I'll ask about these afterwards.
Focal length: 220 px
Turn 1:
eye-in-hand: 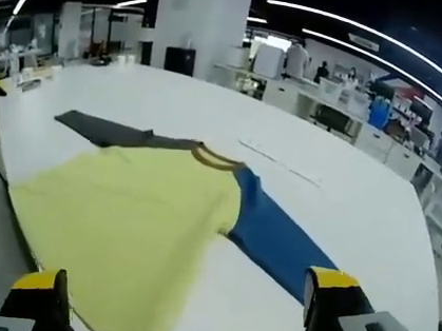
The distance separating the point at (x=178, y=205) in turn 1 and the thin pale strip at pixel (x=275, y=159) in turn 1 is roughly 34.1 centimetres.
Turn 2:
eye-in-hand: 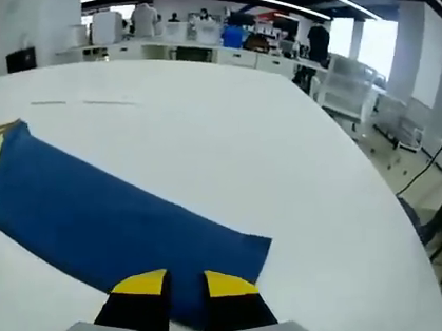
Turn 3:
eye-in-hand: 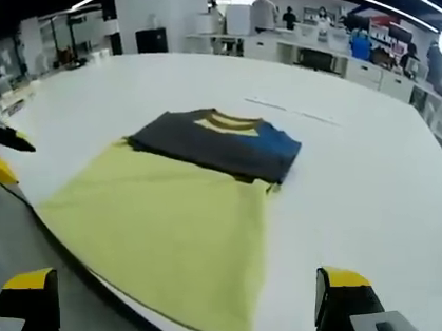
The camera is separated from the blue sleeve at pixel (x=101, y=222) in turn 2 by 16.0 centimetres.
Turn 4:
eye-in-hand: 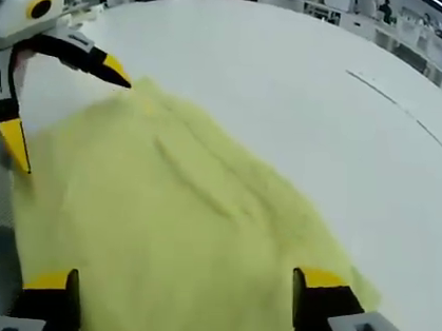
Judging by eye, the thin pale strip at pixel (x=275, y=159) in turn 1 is 61.1 centimetres from the camera.
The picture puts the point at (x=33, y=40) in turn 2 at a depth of 171.1 centimetres.
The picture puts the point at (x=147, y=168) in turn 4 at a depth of 18.7 centimetres.
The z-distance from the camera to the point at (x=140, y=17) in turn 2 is 344.5 centimetres.
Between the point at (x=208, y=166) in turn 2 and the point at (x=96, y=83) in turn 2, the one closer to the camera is the point at (x=208, y=166) in turn 2.
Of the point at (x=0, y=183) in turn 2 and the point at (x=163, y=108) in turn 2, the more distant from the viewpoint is the point at (x=163, y=108) in turn 2.
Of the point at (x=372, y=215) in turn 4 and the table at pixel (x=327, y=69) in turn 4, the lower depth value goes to the point at (x=372, y=215) in turn 4.
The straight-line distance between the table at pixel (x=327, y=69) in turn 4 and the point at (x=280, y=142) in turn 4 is 26.9 centimetres.
